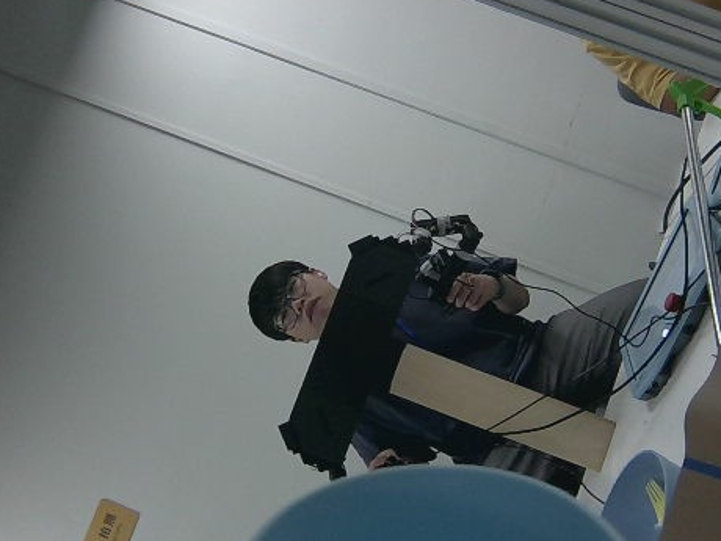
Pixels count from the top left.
<question>Give me the depth of the spot at <492, 320>. Answer in meters. Tell me briefly.</question>
<answer>Close to 1.8 metres.</answer>
<question>Distance from camera to the spot at <599, 134> minus distance to the spot at <326, 369>: what is it, in meters? Tell me briefly.</question>
<answer>The spot at <599, 134> is 1.4 metres farther back.</answer>
<question>What distance separates the spot at <152, 337> from the spot at <552, 279>, in meters? Tell me briefly.</question>
<answer>roughly 1.4 metres</answer>
<question>Give the depth of the spot at <626, 350> relative to the camera. Answer in meters. Tell me briefly.</question>
<answer>Estimated at 1.3 metres.</answer>
<question>Could you work out the distance between the spot at <99, 102> and the spot at <326, 369>, in meters? Tell me briefly.</question>
<answer>approx 1.9 metres</answer>
<question>What depth does the camera see the spot at <99, 102> at, in meters? Tell me briefly.</question>
<answer>Its depth is about 2.8 metres.</answer>
